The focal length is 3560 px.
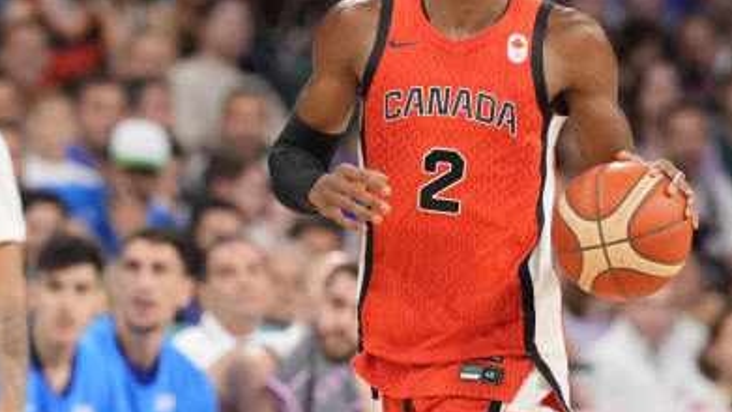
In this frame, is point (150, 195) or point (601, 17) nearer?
point (150, 195)

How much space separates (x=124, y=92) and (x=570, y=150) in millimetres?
3022

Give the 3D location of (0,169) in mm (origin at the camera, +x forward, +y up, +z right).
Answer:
(9886, 101, -1013)

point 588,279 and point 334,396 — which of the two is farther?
point 334,396

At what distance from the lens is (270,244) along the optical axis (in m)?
17.0

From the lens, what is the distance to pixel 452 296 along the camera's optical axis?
8.62m

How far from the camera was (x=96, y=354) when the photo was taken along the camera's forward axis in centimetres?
1332

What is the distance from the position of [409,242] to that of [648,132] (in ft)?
38.0

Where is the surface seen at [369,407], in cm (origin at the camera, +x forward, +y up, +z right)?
(1415, -80, 1)

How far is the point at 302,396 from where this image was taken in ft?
45.4

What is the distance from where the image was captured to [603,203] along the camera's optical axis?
28.0ft

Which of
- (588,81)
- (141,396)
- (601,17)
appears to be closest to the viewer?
(588,81)

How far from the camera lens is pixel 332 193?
26.8ft

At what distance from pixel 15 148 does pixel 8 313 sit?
6099 mm

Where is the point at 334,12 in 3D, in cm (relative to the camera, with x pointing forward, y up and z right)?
(887, 48, -8)

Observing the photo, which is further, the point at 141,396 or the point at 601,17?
the point at 601,17

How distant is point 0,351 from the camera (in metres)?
9.77

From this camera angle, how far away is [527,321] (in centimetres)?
866

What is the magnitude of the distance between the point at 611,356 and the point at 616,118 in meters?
7.76

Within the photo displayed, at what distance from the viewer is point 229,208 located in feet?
52.9

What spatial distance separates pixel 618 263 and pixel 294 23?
468 inches

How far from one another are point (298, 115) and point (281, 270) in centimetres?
693

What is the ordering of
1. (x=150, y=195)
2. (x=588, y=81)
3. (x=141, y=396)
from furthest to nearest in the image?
(x=150, y=195)
(x=141, y=396)
(x=588, y=81)
